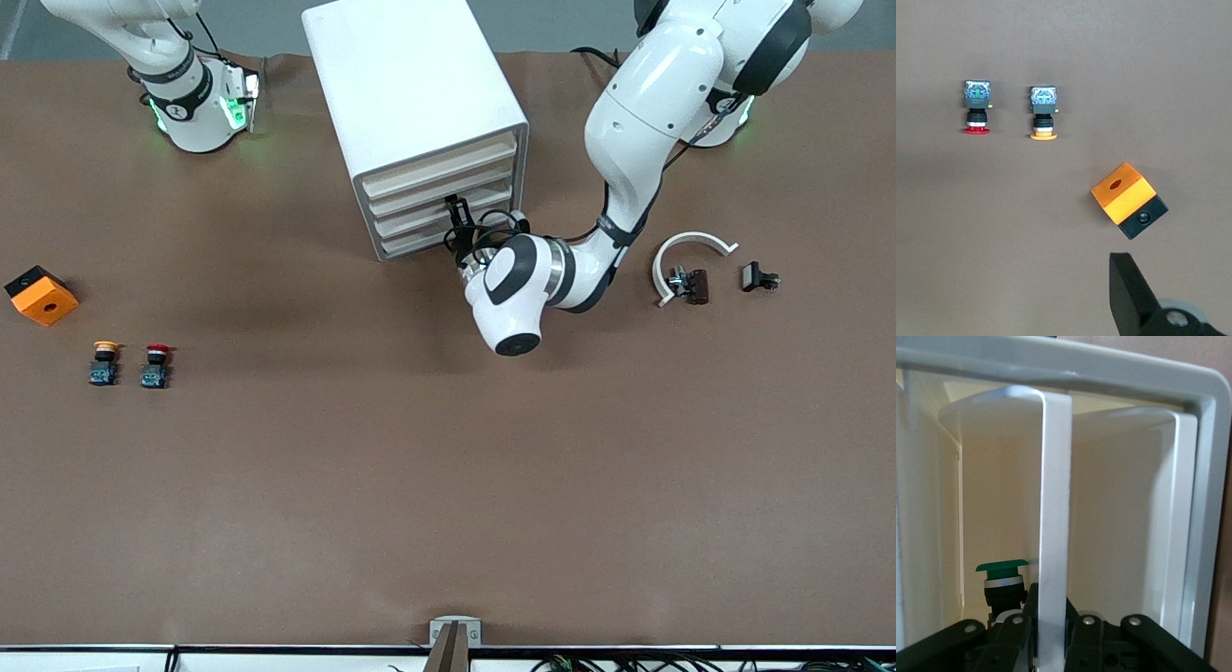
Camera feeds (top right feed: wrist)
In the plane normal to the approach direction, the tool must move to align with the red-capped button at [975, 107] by 4 cm to the left and 2 cm up.
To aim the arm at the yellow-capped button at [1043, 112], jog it 5 cm to the right and 1 cm up.
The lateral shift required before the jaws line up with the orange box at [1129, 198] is 17 cm to the right.
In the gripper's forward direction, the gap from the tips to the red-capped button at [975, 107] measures 41 cm.
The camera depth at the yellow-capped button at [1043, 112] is 58 cm.
